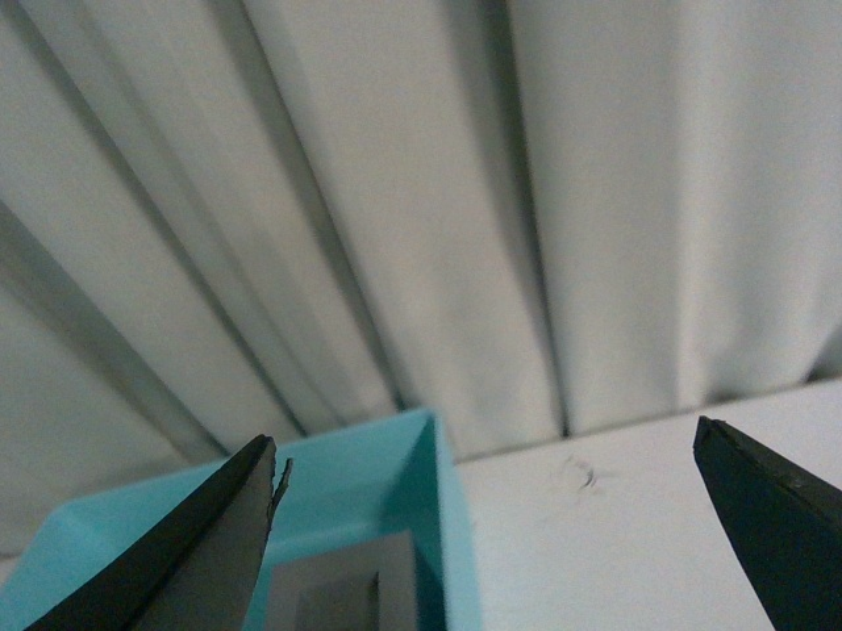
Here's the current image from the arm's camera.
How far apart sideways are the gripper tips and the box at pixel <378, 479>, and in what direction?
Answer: 41 mm left
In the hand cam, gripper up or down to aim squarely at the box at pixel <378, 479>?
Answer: down
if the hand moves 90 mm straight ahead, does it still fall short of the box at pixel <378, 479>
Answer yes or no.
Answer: yes
